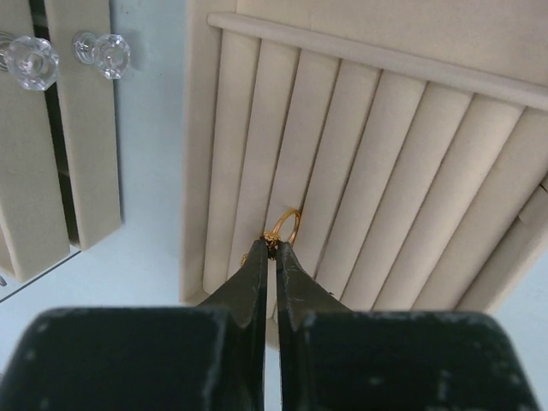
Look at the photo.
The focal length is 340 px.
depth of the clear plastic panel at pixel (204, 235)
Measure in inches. No clear plastic panel in view.
From where this photo was taken, how far away is the beige tray at pixel (402, 145)? Measure in inches. 4.7
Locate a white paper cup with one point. Not visible.
